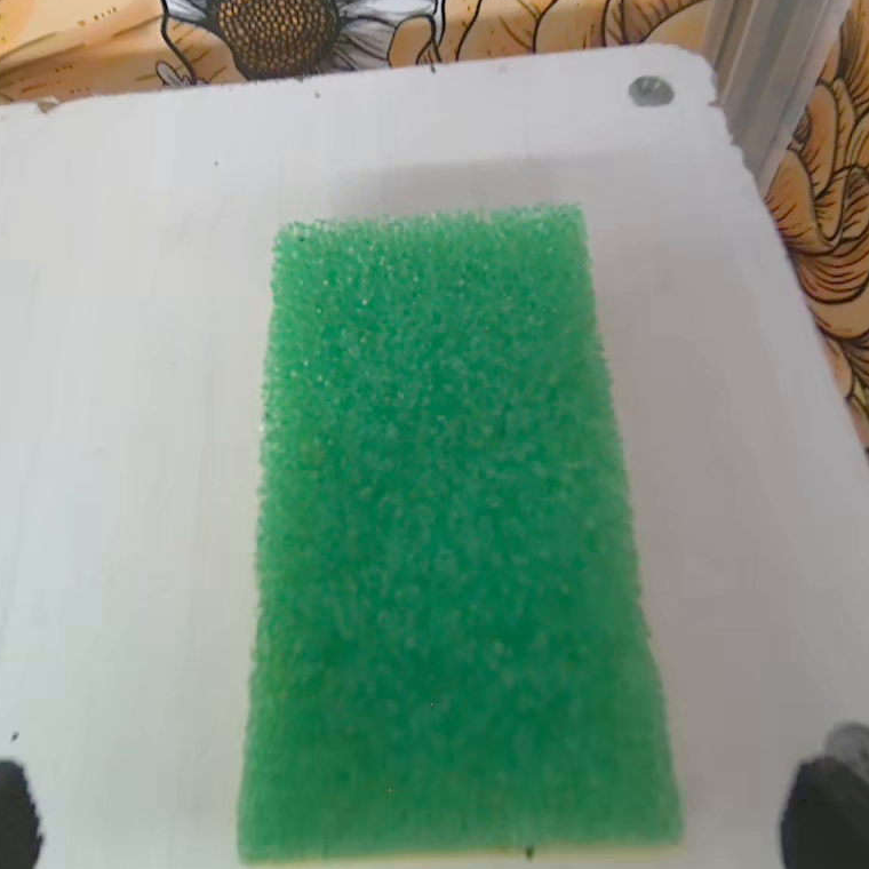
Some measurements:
How long does the green-topped sponge located at <459, 542> measure from end to end? Measure in millimetres. If something is missing from the image, reply "NOT_FOUND". Answer: Best guess, 107 millimetres.
